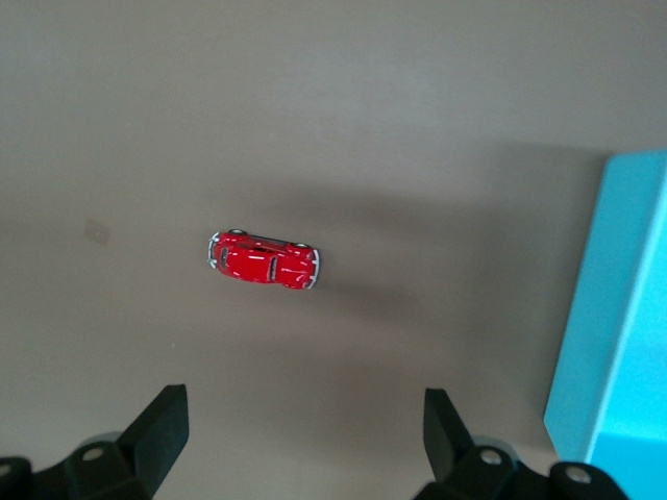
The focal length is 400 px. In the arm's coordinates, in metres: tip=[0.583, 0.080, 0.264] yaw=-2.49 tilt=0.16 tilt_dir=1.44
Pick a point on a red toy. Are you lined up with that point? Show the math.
Red toy: at (248, 257)
Where the gripper would land: (351, 251)
Error right in the picture ≈ -0.097 m
Error up in the picture ≈ 0.001 m
Picture right, in the arm's axes = (cos(yaw), sin(yaw)) = (cos(-2.49), sin(-2.49)) = (-0.795, -0.606)
Picture up, in the arm's axes = (-sin(yaw), cos(yaw)) = (0.606, -0.795)
Move = error right × picture right + error up × picture up = -0.097 × (-0.795, -0.606) + 0.001 × (0.606, -0.795) = (0.078, 0.058) m
Goal = tip + move = (0.583, 0.080) + (0.078, 0.058) = (0.661, 0.138) m
Distance to move = √(0.078² + 0.058²) = 0.097 m
Lined up (within 0.02 m)? 0.097 ≥ 0.02, so no
